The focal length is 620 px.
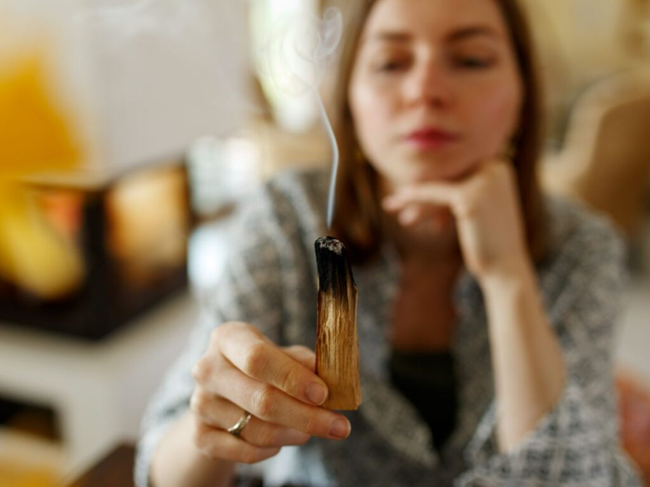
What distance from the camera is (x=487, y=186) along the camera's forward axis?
748mm

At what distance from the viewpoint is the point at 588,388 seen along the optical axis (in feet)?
2.63

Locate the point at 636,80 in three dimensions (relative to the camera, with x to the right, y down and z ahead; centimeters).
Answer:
(185, -96, 367)

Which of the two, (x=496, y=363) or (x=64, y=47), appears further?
(x=64, y=47)

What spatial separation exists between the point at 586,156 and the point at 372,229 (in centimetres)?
215

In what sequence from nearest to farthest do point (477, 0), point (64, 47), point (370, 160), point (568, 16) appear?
point (477, 0) → point (370, 160) → point (64, 47) → point (568, 16)

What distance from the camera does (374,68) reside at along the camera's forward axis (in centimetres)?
65

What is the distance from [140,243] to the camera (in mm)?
1684

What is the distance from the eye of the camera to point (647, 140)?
2816mm

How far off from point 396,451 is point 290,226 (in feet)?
1.12

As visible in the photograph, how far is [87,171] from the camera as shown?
1.34m

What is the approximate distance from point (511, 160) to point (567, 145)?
94.6 inches

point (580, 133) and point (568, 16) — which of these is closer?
point (580, 133)

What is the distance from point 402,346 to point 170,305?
3.75ft

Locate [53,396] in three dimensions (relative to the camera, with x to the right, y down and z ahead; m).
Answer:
(-0.65, 0.37, 1.48)

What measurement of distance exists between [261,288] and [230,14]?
726mm

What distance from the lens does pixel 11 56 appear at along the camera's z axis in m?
1.17

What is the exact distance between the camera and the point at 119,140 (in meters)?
1.34

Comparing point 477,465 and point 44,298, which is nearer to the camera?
point 477,465

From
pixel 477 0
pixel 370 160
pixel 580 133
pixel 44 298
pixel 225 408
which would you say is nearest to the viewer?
pixel 225 408

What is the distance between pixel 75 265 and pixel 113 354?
9.6 inches

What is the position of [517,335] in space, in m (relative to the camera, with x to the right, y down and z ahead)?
(0.22, 0.11, 0.72)

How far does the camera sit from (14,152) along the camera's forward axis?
1.29m
